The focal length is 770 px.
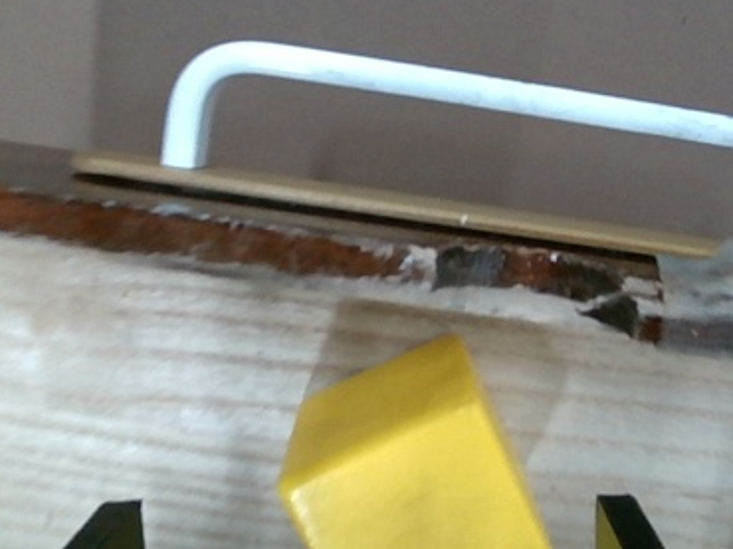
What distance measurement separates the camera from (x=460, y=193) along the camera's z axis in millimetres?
320

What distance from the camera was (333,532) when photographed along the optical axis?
0.171 metres

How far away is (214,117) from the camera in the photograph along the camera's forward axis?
31.2 cm

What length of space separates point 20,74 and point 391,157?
0.498ft

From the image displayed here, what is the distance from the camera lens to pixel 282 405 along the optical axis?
21.7cm

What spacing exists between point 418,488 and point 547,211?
0.181 metres

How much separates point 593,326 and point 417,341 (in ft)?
0.218

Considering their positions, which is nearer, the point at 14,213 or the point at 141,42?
the point at 14,213

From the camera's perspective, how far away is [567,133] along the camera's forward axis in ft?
1.018

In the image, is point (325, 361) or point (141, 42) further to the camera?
point (141, 42)

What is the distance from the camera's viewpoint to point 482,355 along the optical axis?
208 millimetres

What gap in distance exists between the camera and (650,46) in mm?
298

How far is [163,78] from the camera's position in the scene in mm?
309

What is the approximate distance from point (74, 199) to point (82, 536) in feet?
0.193

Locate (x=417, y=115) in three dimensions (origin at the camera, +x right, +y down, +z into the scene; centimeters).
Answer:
(2.1, -6.5, 31.0)

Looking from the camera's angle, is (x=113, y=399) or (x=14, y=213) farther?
(x=113, y=399)

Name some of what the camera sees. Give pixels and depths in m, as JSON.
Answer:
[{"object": "yellow block", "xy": [413, 494], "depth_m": 0.168}, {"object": "white handle", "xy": [522, 100], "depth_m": 0.166}]

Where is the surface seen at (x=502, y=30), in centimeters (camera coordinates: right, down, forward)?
(5.4, -9.8, 29.9)
